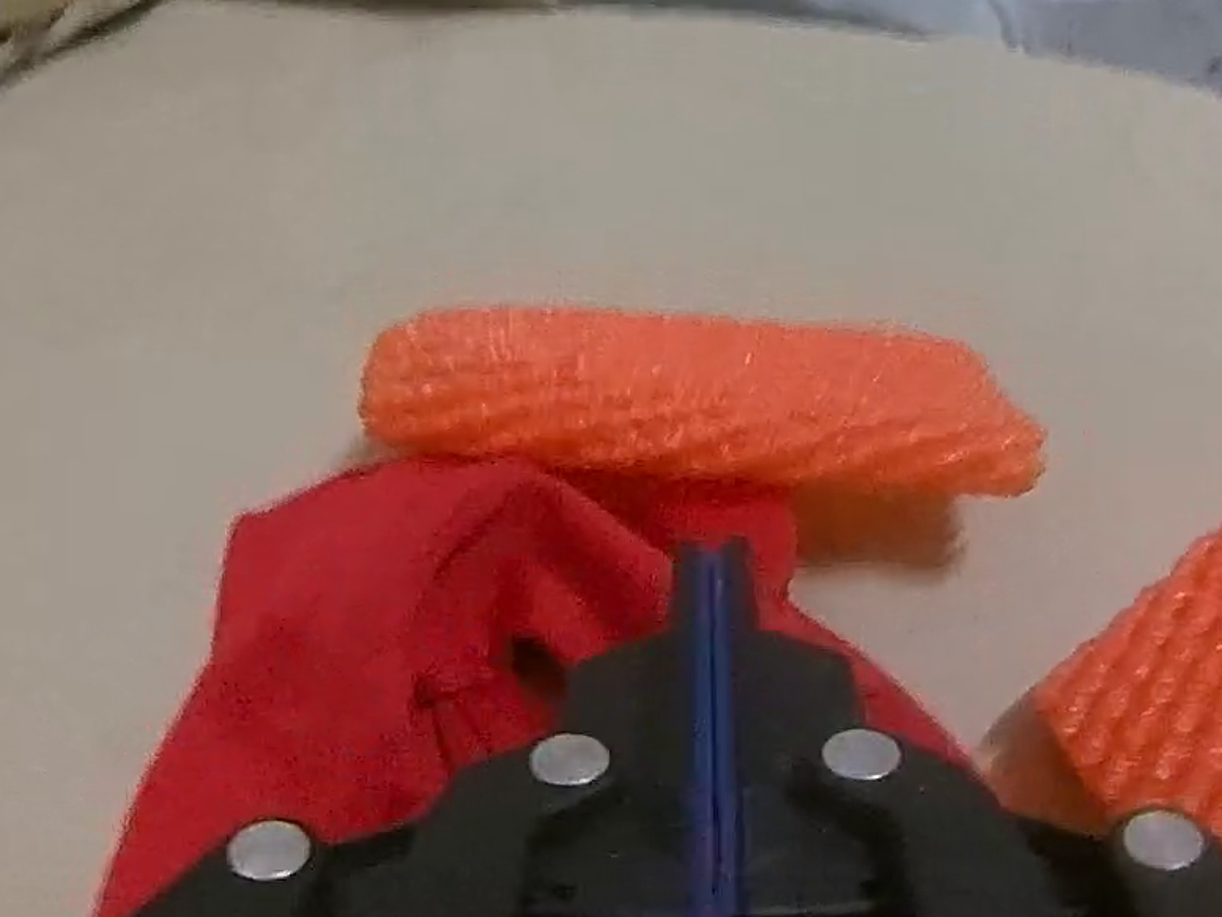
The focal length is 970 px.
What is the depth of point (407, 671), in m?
0.134
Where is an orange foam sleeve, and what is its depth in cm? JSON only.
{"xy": [588, 391], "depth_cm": 17.7}
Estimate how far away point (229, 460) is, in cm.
19.9
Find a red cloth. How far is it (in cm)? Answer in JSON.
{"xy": [403, 619], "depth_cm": 13.8}
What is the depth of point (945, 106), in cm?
35.5
